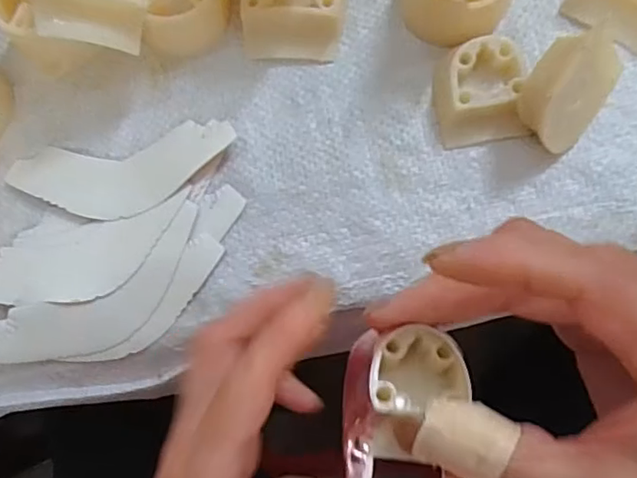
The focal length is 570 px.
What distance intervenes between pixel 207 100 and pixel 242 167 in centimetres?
4.0

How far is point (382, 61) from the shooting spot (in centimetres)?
28.4

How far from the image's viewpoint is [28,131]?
28.6cm

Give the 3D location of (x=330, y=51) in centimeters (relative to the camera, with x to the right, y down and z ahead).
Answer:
(0.4, -8.7, 28.5)

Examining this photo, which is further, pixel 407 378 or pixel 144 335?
pixel 144 335

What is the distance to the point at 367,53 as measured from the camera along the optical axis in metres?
0.286

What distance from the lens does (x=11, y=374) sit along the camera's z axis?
10.13 inches

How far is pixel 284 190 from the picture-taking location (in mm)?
272

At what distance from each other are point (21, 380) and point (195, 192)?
12.7 cm

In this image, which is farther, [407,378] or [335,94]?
[335,94]

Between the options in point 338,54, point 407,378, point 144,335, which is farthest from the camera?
point 338,54

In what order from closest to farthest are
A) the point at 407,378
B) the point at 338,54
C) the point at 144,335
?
1. the point at 407,378
2. the point at 144,335
3. the point at 338,54

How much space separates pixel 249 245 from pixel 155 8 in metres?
0.125

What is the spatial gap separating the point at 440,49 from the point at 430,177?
6.0 cm

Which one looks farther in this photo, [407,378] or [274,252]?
[274,252]

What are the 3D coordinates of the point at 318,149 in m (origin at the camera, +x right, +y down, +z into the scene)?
(-0.002, -0.041, 0.276)

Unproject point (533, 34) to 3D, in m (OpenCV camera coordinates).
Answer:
(0.093, -0.089, 0.283)

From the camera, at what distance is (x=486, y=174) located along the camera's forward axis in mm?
269

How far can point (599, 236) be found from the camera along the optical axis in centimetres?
26.3

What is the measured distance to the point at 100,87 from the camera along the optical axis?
290mm

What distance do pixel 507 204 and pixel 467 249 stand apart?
120mm

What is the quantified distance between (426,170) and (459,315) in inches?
4.23

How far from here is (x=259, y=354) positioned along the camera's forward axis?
0.171 meters
